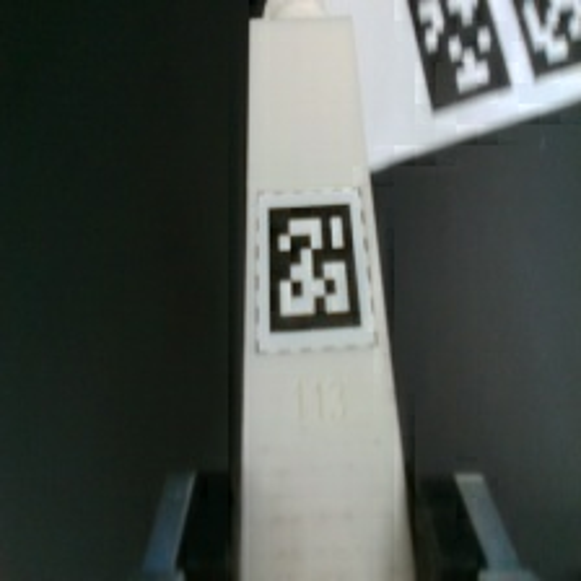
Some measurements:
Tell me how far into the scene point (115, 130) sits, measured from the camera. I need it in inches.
8.5 inches

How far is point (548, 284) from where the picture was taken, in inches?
8.2 inches

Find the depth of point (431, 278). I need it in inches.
8.1 inches

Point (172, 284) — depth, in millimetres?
202 millimetres

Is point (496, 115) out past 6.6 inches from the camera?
yep

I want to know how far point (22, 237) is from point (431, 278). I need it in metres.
0.205 metres

